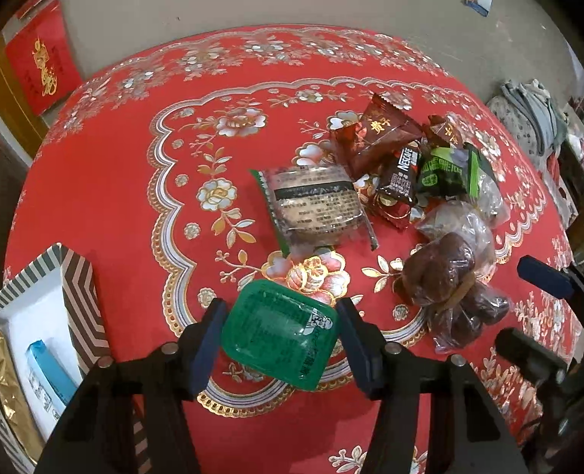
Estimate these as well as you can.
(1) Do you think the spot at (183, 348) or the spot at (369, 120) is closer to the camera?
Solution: The spot at (183, 348)
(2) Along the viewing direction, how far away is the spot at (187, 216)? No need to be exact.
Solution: About 144 mm
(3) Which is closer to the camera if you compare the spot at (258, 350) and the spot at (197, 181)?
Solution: The spot at (258, 350)
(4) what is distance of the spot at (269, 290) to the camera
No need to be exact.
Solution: About 111 mm
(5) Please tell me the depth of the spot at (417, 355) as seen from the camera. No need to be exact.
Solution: About 120 mm
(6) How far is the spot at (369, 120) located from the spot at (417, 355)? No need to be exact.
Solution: About 164 mm
